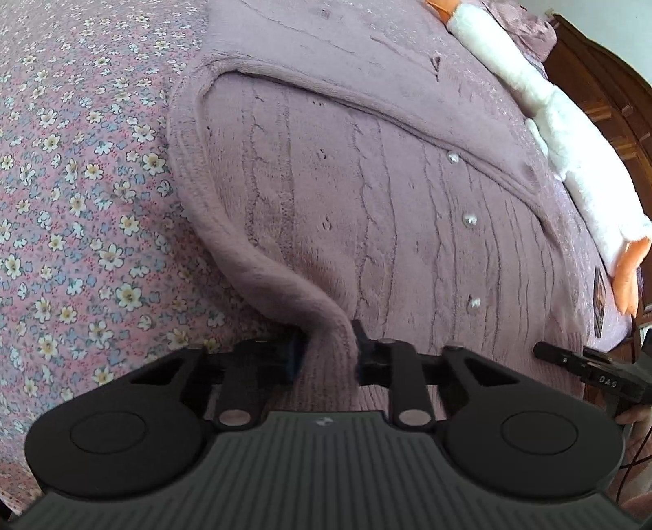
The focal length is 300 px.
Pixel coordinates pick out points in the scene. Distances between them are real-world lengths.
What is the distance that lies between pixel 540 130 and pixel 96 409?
79.7 cm

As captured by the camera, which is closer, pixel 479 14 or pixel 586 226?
pixel 479 14

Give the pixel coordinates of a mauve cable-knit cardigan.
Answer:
[366, 183]

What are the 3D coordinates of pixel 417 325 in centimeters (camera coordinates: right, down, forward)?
(5.7, 4.5, 18.5)

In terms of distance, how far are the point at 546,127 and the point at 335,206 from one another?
0.643 meters

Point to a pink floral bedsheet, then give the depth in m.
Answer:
(81, 183), 0.111 m

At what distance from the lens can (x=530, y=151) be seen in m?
0.465

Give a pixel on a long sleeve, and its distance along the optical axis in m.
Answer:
(261, 268), 0.119 m

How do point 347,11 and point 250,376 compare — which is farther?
point 347,11

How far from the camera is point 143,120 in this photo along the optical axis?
13.6 cm

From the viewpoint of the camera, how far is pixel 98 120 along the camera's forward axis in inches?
4.79

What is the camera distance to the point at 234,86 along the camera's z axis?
0.571 ft

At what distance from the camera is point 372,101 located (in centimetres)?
24.0

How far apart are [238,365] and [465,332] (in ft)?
0.588

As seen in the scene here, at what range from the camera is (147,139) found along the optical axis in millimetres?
134

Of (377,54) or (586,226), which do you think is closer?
(377,54)

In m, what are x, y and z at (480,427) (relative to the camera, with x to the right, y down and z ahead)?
(0.033, 0.037, 0.052)

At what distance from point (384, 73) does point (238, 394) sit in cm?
31.6

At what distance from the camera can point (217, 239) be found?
119mm

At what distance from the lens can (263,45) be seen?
0.663 ft
